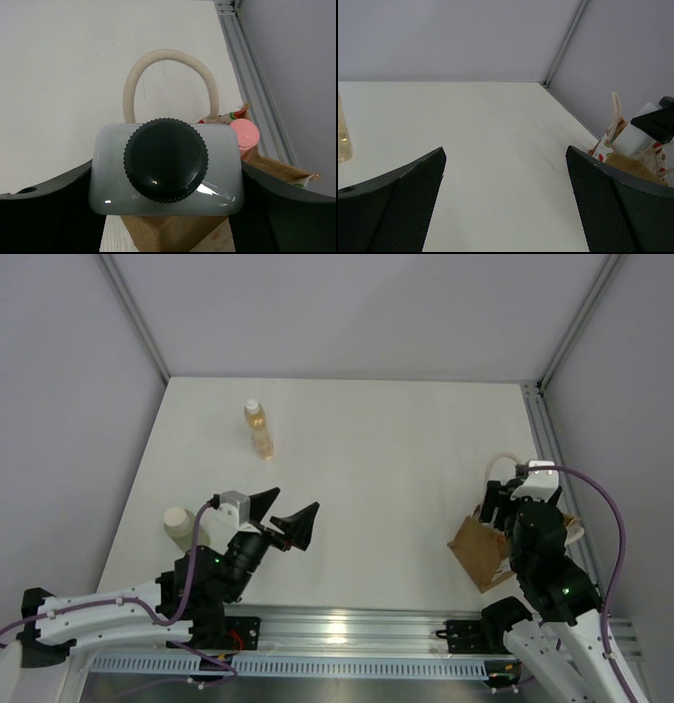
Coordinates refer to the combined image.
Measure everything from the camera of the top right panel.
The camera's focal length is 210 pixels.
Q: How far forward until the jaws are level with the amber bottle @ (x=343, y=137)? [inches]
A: around 5.9 inches
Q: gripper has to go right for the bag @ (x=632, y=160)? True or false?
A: true
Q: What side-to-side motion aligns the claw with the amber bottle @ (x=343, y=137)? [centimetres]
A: 30.8 centimetres left
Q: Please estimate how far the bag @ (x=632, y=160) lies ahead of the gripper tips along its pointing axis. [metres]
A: around 0.137 metres
